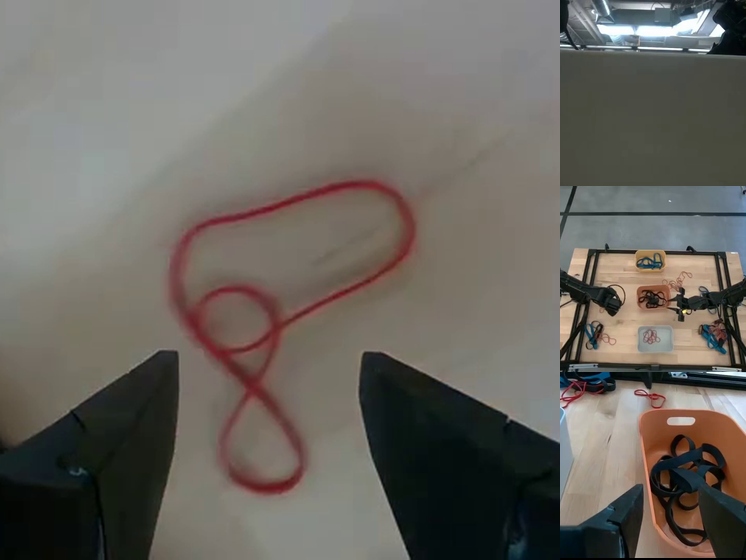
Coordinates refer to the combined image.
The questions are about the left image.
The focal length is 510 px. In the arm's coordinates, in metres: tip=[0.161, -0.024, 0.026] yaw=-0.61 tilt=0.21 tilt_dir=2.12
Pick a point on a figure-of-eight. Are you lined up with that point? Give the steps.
Figure-of-eight: pixel (274, 319)
Where the gripper would land: (271, 311)
Gap right in the picture ≈ 0.001 m
Gap up in the picture ≈ -0.003 m
Picture right, in the arm's axes = (cos(yaw), sin(yaw)) = (cos(-0.61), sin(-0.61)) = (0.820, -0.573)
Picture up, in the arm's axes = (-sin(yaw), cos(yaw)) = (0.573, 0.820)
Move = gap right × picture right + gap up × picture up = 0.001 × (0.820, -0.573) + (-0.003) × (0.573, 0.820) = (-0.001, -0.003) m
New position = tip + move = (0.161, -0.024) + (-0.001, -0.003) = (0.160, -0.027) m
Length of the move = √((-0.001)² + (-0.003)²) = 0.003 m
Lined up (within 0.02 m)? 0.003 < 0.02, so yes
